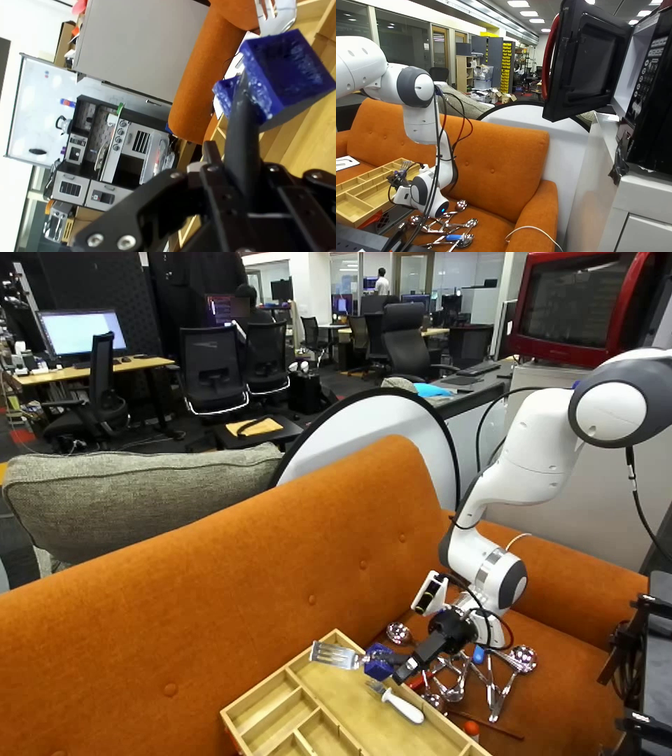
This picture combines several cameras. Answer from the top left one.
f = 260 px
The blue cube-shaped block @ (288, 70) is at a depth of 13.8 cm.
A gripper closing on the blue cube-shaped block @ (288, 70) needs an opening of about 4.1 cm.
